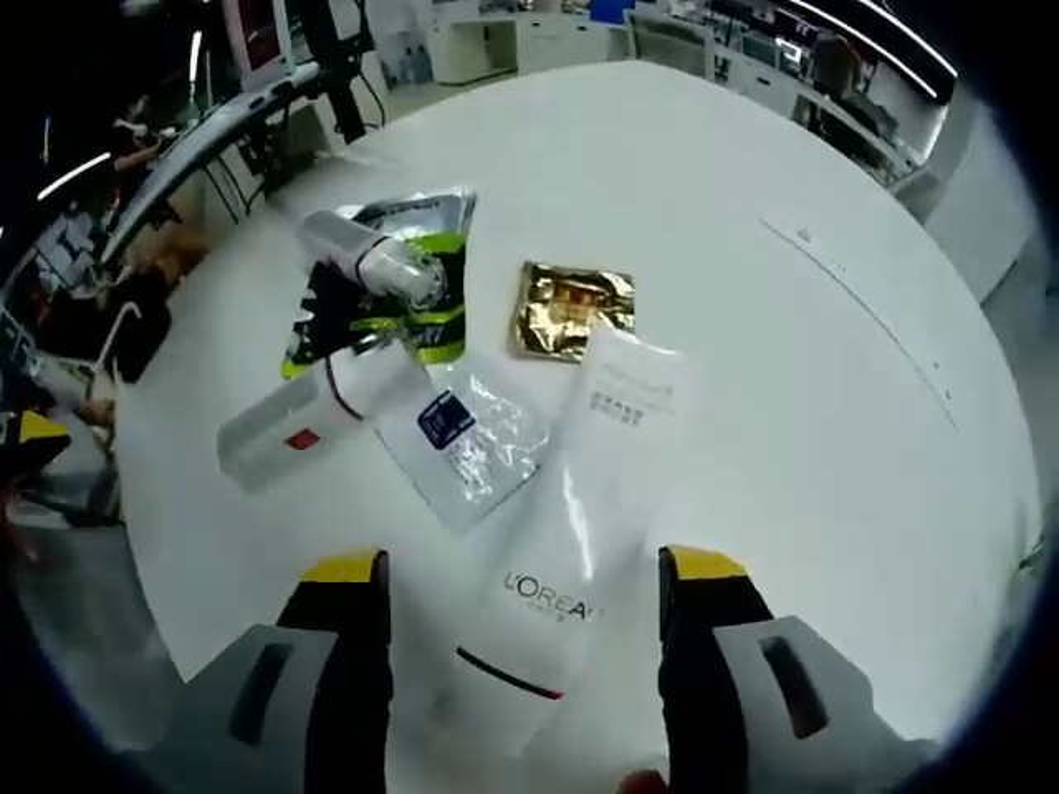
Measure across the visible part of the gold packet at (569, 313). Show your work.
True size ≈ 6.2 cm
Edges: (516, 307), (633, 322)
Apparent size = √((633 − 516)² + (322 − 307)²) = 118 px
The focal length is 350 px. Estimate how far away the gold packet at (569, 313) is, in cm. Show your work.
Distance from the camera = focal length × true size / apparent size = 350 × 6.2 / 118 = 18.4 cm
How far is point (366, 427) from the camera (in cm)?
16.1
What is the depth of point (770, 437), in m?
0.147
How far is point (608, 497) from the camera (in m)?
0.142
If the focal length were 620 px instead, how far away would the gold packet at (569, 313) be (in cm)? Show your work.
Distance from the camera = focal length × true size / apparent size = 620 × 6.2 / 118 = 32.6 cm
